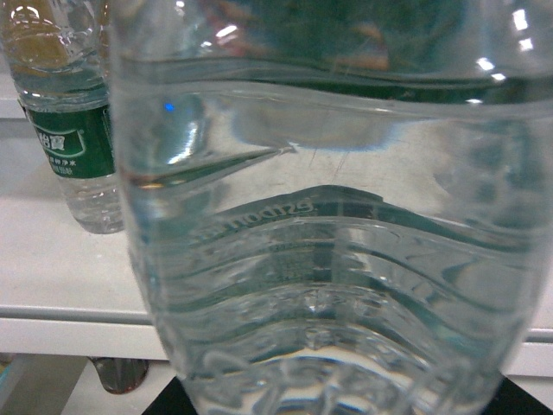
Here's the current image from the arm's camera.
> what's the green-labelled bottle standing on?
a white shelf
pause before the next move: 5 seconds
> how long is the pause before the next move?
the pause is 5 seconds.
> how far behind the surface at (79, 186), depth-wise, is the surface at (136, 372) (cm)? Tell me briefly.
The surface at (136, 372) is 19.7 centimetres farther back.
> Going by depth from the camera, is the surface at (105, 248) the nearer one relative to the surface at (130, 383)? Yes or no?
Yes.
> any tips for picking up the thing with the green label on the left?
grip it gently, keep it upright
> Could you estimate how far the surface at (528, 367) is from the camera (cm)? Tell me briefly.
Roughly 24.0 centimetres from the viewpoint.
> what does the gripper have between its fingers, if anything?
it looks like it's holding a clear, see-through container right up close to the camera.
